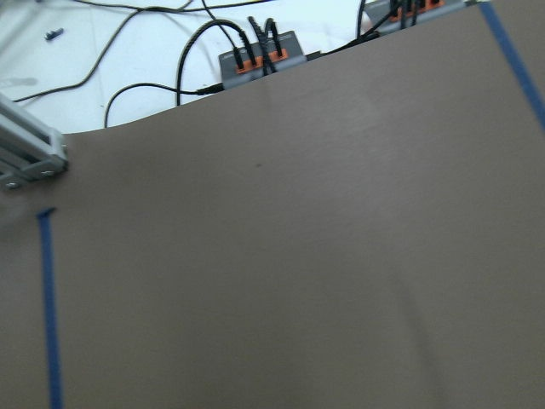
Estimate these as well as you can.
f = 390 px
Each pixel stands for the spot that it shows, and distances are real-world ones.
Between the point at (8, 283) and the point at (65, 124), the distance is 22.0 cm.
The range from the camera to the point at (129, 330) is 29.6 cm.
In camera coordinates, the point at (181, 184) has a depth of 32.4 cm.
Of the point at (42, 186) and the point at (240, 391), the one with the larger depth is the point at (42, 186).
